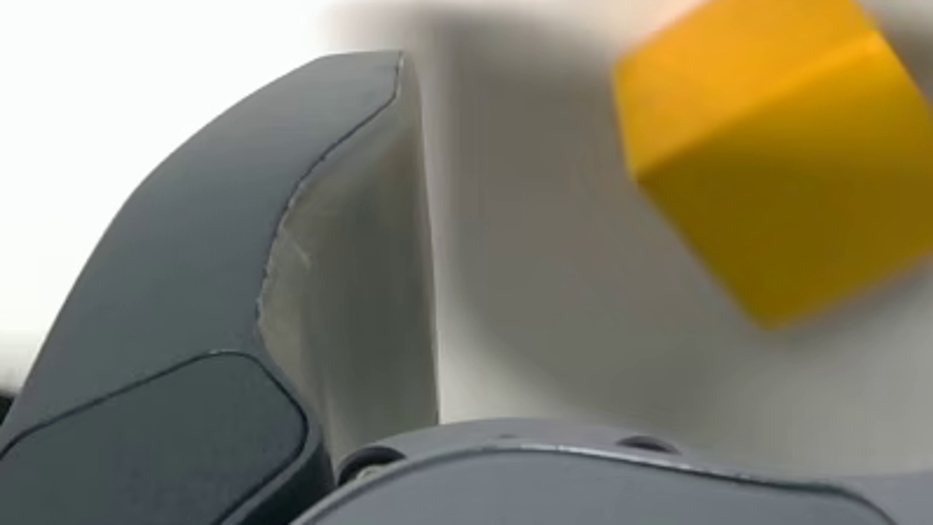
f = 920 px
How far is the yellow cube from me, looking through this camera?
about 138 mm
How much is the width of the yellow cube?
about 40 mm
